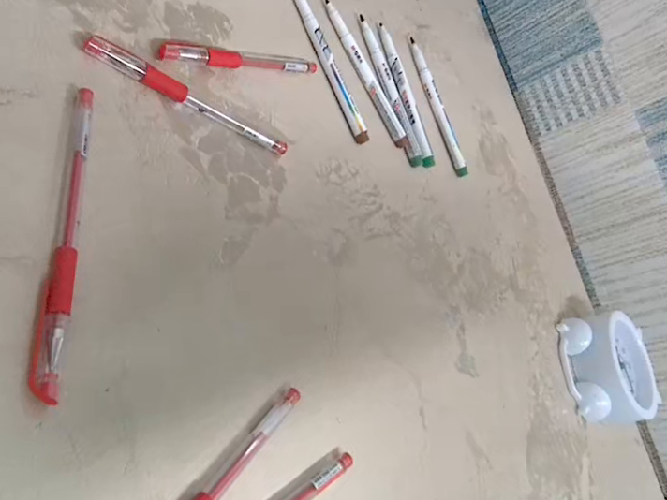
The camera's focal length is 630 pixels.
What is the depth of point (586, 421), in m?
0.607
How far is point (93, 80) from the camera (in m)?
0.343
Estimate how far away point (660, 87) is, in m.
0.693
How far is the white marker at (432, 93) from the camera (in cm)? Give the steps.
Real span ≈ 13.6 cm
Opposite edges: (410, 37), (464, 175)
Span in the image = √((464 − 410)² + (175 − 37)²) = 148 px
Depth = focal length × real span / span in the image = 630 × 13.6 / 148 = 57.9 cm
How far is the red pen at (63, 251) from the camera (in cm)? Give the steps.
Real span ≈ 14.9 cm
Opposite edges: (41, 400), (88, 89)
Span in the image = √((88 − 41)² + (400 − 89)²) = 315 px
Depth = focal length × real span / span in the image = 630 × 14.9 / 315 = 29.8 cm
